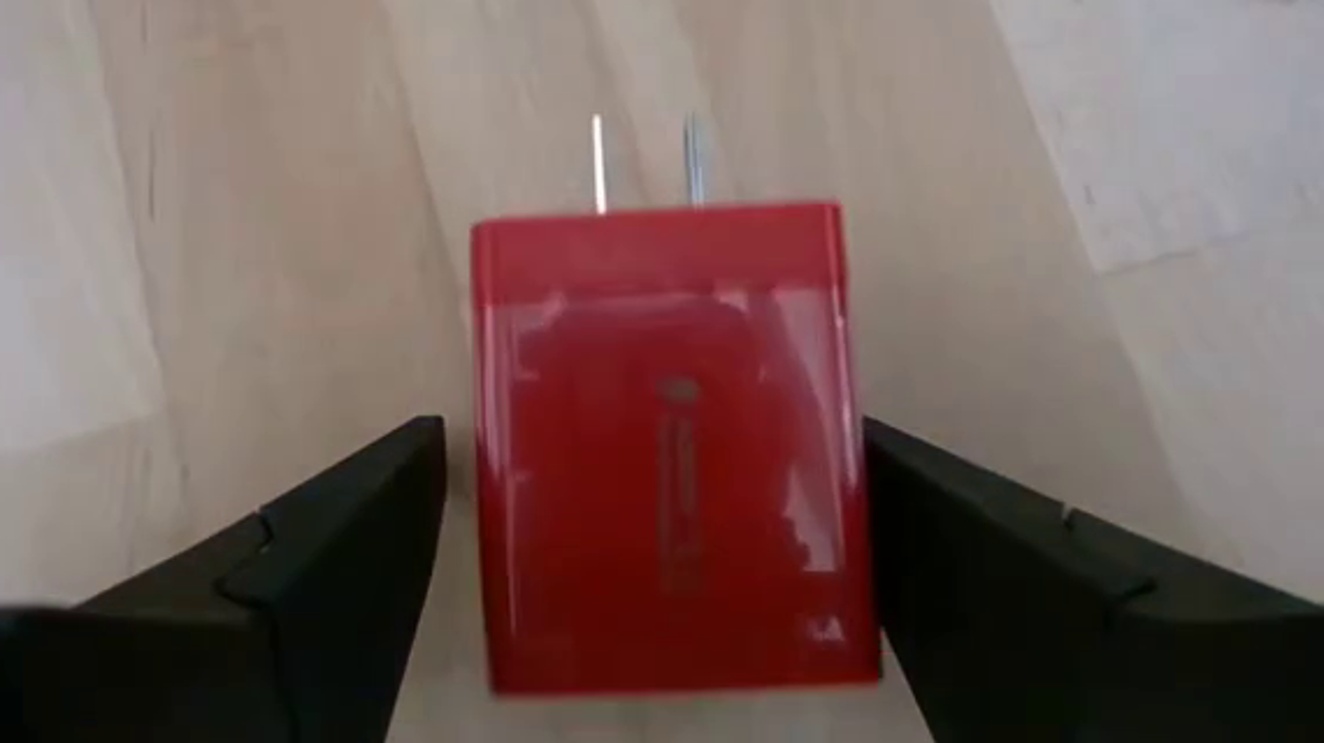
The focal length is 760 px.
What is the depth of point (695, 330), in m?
0.086
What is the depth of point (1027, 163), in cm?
11.4
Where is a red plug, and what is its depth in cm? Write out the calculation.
Position in the image: (677, 525)
Edge pixels: (658, 212), (685, 687)
Apparent span = sqrt((685 - 658)^2 + (687 - 212)^2) = 476 px
True span: about 5.3 cm
Depth = focal length * true span / apparent span = 760 * 5.3 / 476 = 8.5 cm
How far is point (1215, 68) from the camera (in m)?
0.115
